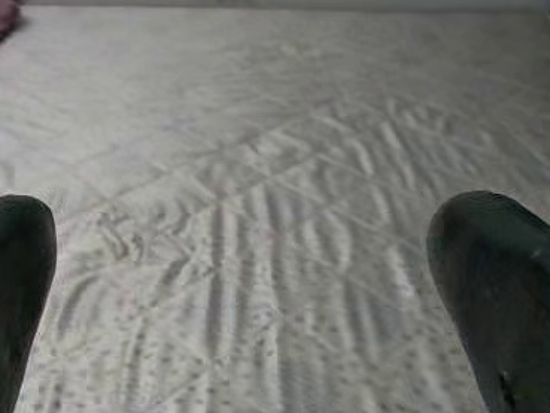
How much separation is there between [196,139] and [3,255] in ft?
2.76

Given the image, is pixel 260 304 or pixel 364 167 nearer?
pixel 260 304

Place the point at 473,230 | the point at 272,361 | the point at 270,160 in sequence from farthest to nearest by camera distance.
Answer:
1. the point at 270,160
2. the point at 272,361
3. the point at 473,230

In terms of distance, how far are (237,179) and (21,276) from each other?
0.74 meters

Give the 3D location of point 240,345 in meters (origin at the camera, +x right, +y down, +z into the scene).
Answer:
(-0.035, 0.133, 0.588)

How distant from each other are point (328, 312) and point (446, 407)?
142mm

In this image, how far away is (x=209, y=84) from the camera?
1.07m

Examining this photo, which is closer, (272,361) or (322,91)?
(272,361)

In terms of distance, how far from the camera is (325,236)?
736 mm

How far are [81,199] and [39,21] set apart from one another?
71.1 cm

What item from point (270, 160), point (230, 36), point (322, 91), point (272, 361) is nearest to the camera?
point (272, 361)

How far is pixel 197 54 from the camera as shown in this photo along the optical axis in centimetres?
117.7

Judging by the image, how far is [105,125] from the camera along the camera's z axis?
92.5 centimetres

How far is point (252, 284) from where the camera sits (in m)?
0.66

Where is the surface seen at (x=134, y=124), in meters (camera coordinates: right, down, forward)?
(-0.222, -0.129, 0.934)

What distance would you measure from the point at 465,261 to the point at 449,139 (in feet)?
2.94

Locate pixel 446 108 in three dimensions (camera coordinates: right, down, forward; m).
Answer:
(0.281, -0.164, 1.038)

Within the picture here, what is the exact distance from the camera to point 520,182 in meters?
0.87

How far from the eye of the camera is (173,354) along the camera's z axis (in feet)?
1.88

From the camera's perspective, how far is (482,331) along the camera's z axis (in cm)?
9.0

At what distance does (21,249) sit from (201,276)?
1.920 ft

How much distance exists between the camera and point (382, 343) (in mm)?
604

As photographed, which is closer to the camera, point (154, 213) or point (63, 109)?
point (154, 213)
